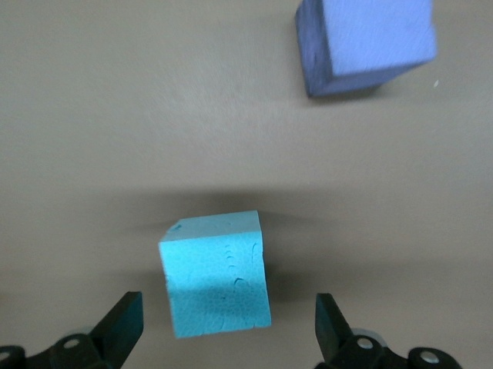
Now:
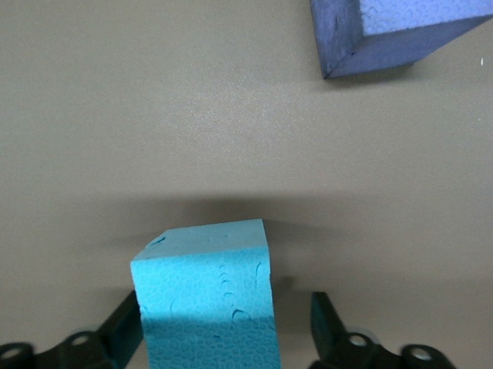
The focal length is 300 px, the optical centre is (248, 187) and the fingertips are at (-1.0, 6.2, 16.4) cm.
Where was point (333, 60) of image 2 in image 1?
[314, 85]
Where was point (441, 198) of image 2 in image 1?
[405, 194]
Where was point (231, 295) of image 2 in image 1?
[234, 267]
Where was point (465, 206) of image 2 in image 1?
[425, 200]
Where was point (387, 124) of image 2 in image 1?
[359, 133]
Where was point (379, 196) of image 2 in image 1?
[353, 192]
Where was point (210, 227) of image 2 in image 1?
[216, 217]
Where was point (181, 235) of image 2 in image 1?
[193, 223]
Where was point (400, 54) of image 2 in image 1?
[366, 81]
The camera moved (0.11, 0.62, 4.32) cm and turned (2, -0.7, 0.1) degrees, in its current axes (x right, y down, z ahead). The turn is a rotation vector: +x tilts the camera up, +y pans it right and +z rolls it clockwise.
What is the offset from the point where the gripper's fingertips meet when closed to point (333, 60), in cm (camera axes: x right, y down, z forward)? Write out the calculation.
Same point in image 1: (314, 85)
Lens distortion: small
Without the rotation = (314, 85) rotated by (-2, 0.7, -0.1) degrees = (317, 96)
Shift in y = 96 - 60 = 36 px
Pixels from centre = 96 - 187 = -91 px
Depth = (focal length * move down - pixels from centre * move ahead) / shift = (300 * 0.62 - (-91) * 4.32) / 36 = (186 - (-393.12)) / 36 = 579.12 / 36 = 16.1 cm
Right of the camera = (x - centre x) * depth / focal length = (333 - 248) * 16.1 / 300 = 4.6 cm
Down from the camera = (y - centre y) * depth / focal length = (60 - 187) * 16.1 / 300 = -6.8 cm
From the fingertips = (right, down, depth) - fingertips = (4.6, -6.8, 16.1) - (-1.0, 6.2, 16.4) = (5.6, -13.0, -0.3) cm
Between the fingers? no
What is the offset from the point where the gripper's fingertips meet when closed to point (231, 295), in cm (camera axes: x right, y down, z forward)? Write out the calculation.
Same point in image 1: (234, 267)
Lens distortion: small
Without the rotation = (234, 267) rotated by (-2, 0.7, -0.1) degrees = (238, 278)
Shift in y = 278 - 295 = -17 px
Pixels from centre = 278 - 187 = 91 px
Depth = (focal length * move down - pixels from centre * move ahead) / shift = (300 * 0.62 - 91 * 4.32) / (-17) = (186 - 393.12) / (-17) = -207.12 / (-17) = 12.2 cm
Right of the camera = (x - centre x) * depth / focal length = (231 - 248) * 12.2 / 300 = -0.7 cm
Down from the camera = (y - centre y) * depth / focal length = (295 - 187) * 12.2 / 300 = 4.4 cm
From the fingertips = (right, down, depth) - fingertips = (-0.7, 4.4, 12.2) - (-1.0, 6.2, 16.4) = (0.3, -1.8, -4.2) cm
Between the fingers? no
